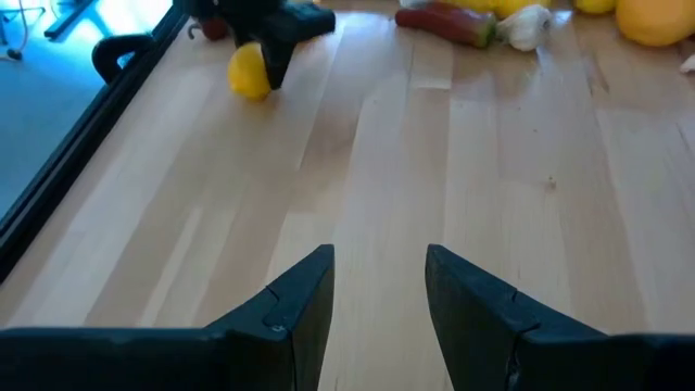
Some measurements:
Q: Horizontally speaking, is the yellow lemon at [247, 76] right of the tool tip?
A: No.
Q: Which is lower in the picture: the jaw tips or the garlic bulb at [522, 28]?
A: In the picture, the jaw tips appear lower than the garlic bulb at [522, 28].
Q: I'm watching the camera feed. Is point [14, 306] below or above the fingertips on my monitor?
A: Point [14, 306] appears below the fingertips in the image.
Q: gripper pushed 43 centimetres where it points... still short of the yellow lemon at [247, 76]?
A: No.
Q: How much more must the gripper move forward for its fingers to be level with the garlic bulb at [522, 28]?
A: Close to 32.6 centimetres.
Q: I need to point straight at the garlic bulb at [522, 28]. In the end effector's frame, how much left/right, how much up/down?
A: Go 17.7 centimetres right and 10.1 centimetres up.
